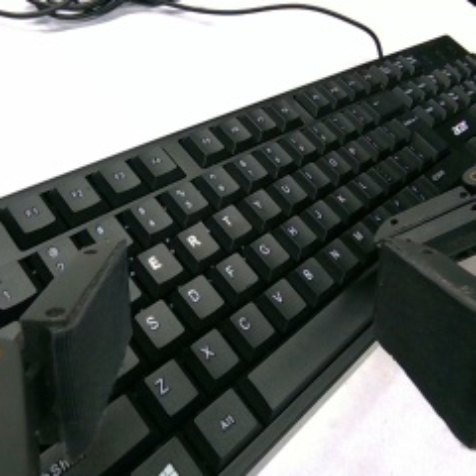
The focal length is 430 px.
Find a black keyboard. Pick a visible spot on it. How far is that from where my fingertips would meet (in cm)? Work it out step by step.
Where the fingertips would meet: at (254, 266), depth ≈ 11.4 cm
Black keyboard: at (248, 203), depth ≈ 18.9 cm
Forward = object depth - fingertip depth = 18.9 - 11.4 = 7.5 cm
Right of the fingertips ≈ 0.4 cm
Down from the fingertips ≈ -2.3 cm
Straight-line distance = √(forward² + right² + down²) = √(7.5² + 0.4² + (-2.3)²) = 7.9 cm
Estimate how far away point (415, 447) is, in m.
0.17
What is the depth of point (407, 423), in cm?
17.6
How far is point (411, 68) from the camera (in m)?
0.30
